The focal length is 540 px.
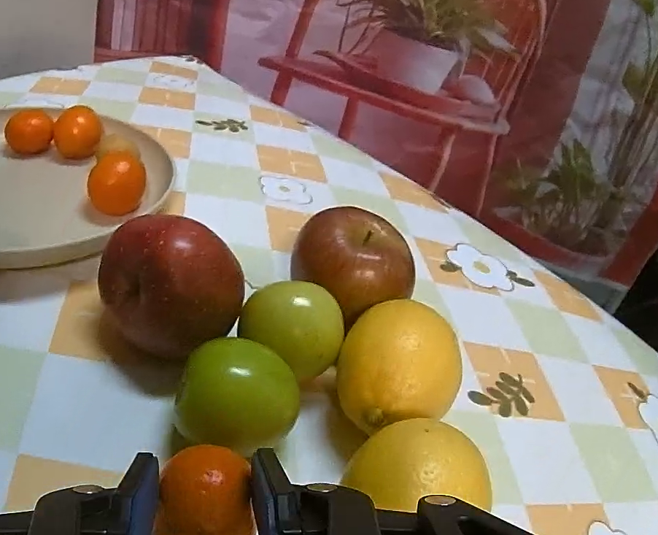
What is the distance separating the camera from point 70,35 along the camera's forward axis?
3.501ft

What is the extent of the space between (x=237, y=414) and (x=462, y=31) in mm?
880

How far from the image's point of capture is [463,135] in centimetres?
99.5

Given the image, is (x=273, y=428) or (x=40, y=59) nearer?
(x=273, y=428)

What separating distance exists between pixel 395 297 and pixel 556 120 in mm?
893

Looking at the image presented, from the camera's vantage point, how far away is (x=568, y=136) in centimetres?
100.7

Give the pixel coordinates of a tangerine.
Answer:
(203, 502)

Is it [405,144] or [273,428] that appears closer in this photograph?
[273,428]

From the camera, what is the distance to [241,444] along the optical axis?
0.19 m

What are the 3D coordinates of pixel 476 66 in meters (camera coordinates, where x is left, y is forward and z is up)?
(-0.279, 0.916, 0.363)

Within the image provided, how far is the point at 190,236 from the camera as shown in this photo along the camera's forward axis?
22.2 cm

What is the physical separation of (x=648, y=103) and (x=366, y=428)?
108.8 cm

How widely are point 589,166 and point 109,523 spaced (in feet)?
3.81

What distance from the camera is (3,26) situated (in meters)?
1.01

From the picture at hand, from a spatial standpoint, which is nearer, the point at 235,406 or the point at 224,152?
the point at 235,406

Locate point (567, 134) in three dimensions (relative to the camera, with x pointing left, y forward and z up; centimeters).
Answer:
(-49.1, 100.5, 27.4)

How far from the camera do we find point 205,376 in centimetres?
19.0

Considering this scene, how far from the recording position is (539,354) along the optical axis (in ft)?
1.12
